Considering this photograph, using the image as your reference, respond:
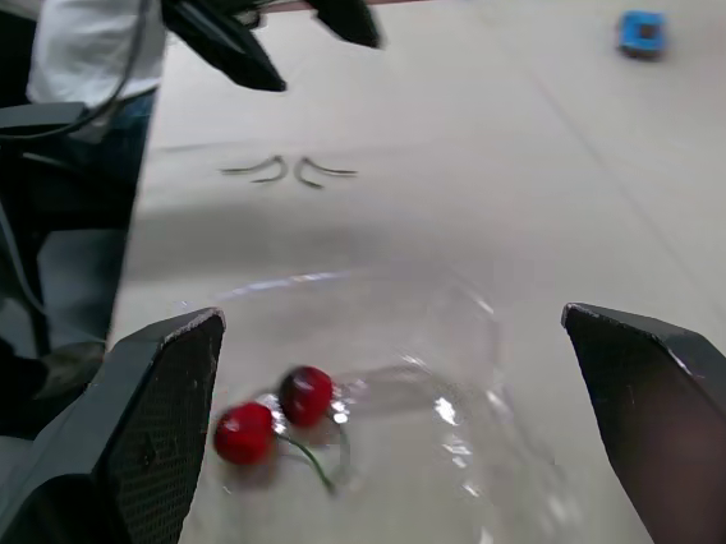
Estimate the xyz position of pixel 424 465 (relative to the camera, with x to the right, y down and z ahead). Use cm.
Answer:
(3.2, 10.1, 26.0)

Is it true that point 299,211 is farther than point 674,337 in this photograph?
Yes

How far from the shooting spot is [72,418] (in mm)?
60

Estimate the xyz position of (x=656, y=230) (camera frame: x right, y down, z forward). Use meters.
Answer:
(0.217, -0.031, 0.373)

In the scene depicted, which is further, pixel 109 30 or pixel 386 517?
pixel 109 30

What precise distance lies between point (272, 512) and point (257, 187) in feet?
0.85

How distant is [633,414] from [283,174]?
0.38 meters

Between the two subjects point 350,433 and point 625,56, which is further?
point 625,56

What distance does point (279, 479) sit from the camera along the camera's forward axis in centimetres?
25.6

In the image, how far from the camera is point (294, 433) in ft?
0.89

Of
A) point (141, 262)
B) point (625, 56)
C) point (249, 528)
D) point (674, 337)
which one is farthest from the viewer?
point (625, 56)

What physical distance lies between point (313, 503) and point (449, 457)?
0.07m

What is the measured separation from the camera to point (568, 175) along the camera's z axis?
417mm

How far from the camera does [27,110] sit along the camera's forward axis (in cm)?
73.4

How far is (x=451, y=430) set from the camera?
0.27m

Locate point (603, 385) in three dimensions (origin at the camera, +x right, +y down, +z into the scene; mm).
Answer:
(43, 20, 89)

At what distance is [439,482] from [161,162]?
355mm

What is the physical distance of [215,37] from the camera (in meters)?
0.25

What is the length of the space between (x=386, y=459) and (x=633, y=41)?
0.52 meters

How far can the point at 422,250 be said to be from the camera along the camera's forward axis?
361 millimetres

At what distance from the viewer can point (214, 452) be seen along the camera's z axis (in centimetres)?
26.4

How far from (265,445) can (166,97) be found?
0.40 m

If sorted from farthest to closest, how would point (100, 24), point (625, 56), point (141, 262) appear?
point (100, 24) > point (625, 56) > point (141, 262)
